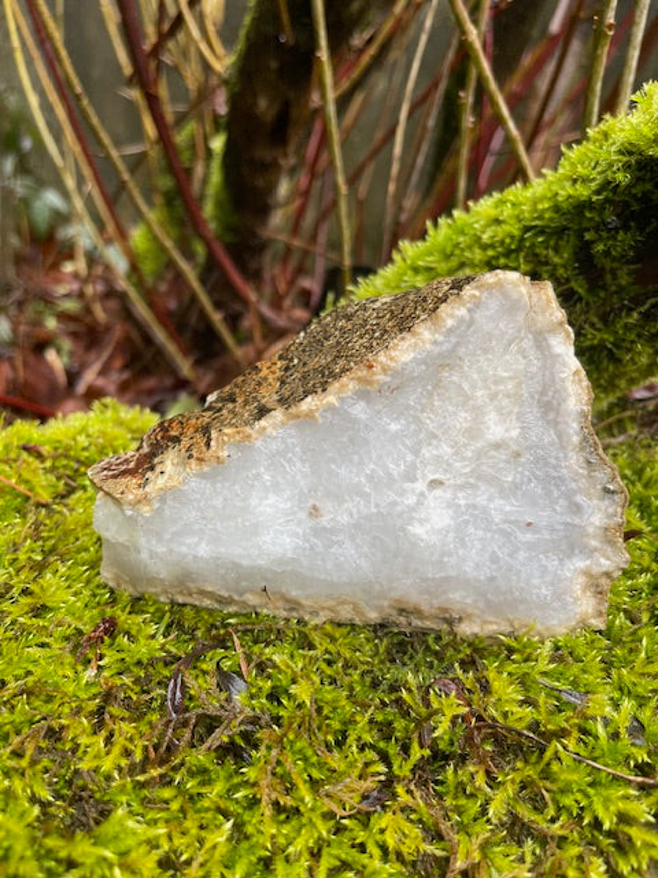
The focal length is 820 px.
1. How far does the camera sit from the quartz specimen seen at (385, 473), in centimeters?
16.6 centimeters.
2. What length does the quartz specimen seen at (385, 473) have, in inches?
4.1 inches.
